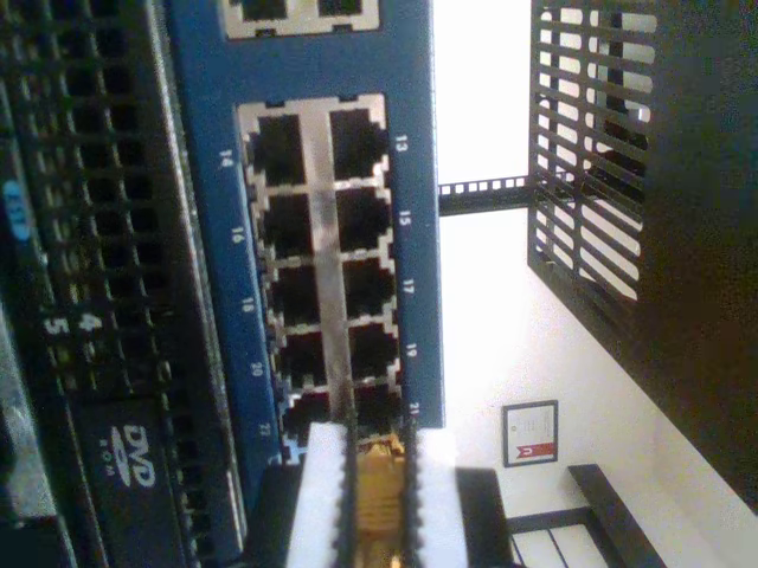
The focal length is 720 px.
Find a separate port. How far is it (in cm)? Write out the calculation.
Position in the image: (370, 284)
Opposite edges: (367, 261), (372, 314)
Size in pixels = sqrt((372 - 367)**2 + (314 - 261)**2) = 53 px
Actual size ~ 1.1 cm
Distance from the camera = focal length * actual size / size in pixels = 720 * 1.1 / 53 = 14.9 cm
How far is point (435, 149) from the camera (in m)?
0.13
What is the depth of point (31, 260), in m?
0.12
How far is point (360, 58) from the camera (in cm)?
12.6
